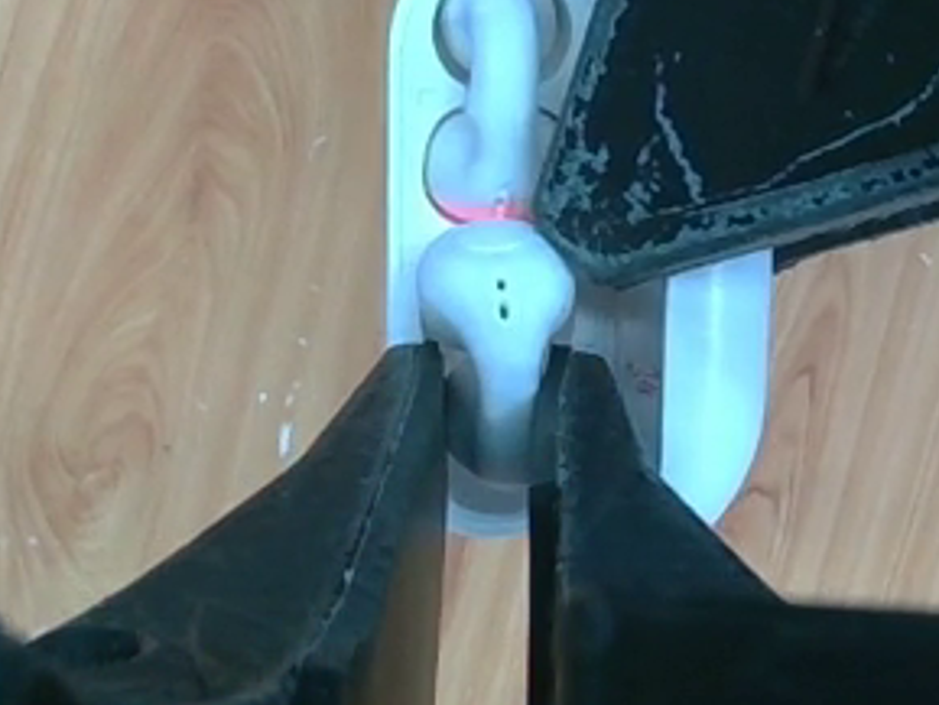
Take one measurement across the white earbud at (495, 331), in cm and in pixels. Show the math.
Physical size ~ 2.6 cm
Edges: (495, 222), (495, 479)
Size in the image = 479 - 222 = 257 px
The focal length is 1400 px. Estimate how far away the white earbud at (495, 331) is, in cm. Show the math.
Distance from the camera = focal length * physical size / size in the image = 1400 * 2.6 / 257 = 14.2 cm
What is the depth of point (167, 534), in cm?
36.7
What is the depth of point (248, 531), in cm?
9.5
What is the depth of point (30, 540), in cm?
35.3
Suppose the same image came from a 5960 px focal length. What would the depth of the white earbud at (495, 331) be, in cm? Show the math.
Distance from the camera = focal length * physical size / size in the image = 5960 * 2.6 / 257 = 60.3 cm
